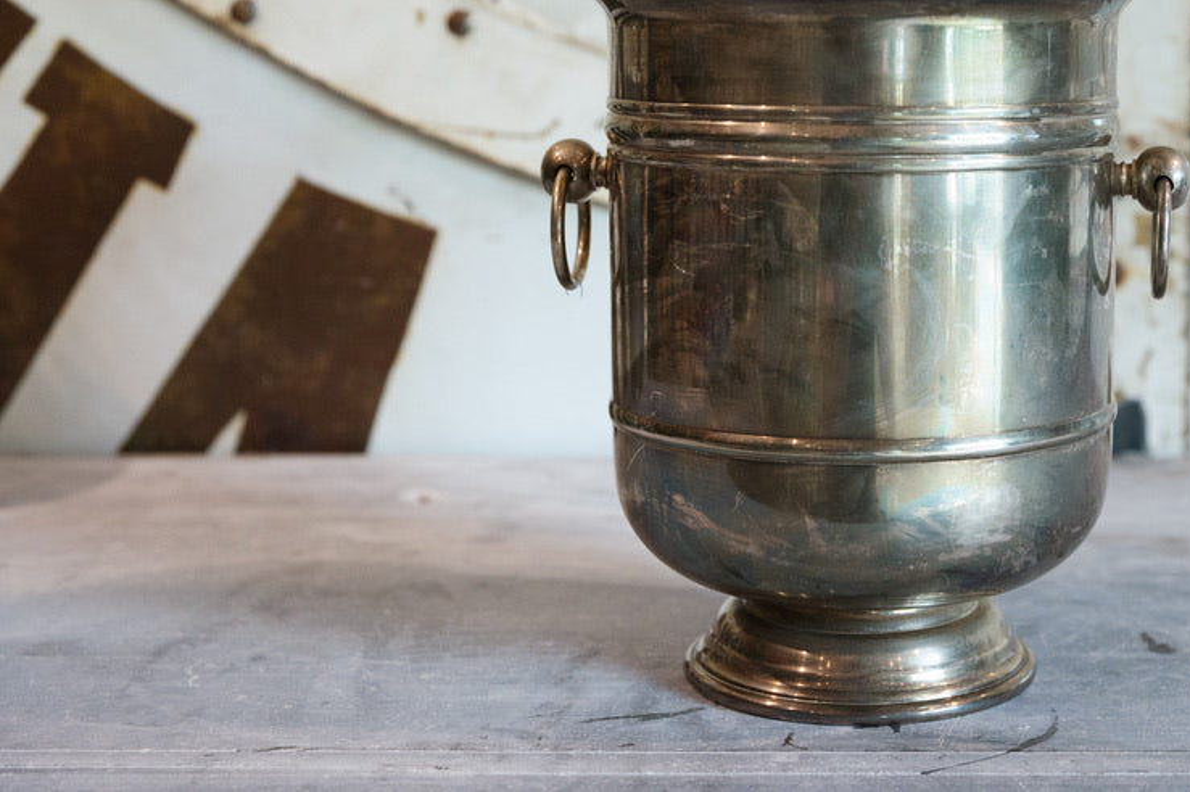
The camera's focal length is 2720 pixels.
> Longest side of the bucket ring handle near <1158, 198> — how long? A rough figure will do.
Looks like 2 inches.
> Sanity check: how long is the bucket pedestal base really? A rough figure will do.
5 inches.
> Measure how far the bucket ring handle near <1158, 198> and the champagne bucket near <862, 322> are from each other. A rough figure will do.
Straight line: 5 inches.
